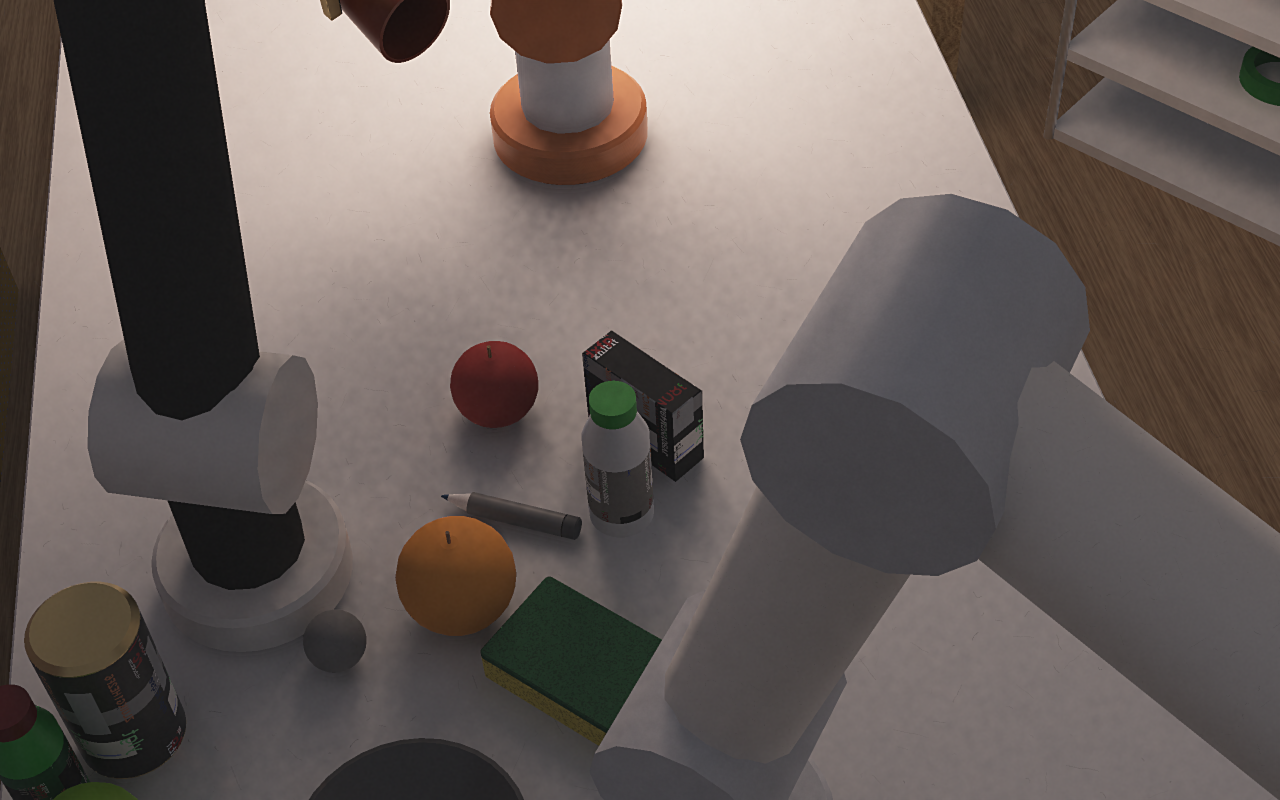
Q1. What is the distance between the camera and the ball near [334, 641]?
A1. 1097mm

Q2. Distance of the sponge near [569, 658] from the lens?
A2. 1090mm

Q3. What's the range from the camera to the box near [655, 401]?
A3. 1171mm

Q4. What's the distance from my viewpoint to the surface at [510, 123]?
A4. 1428mm

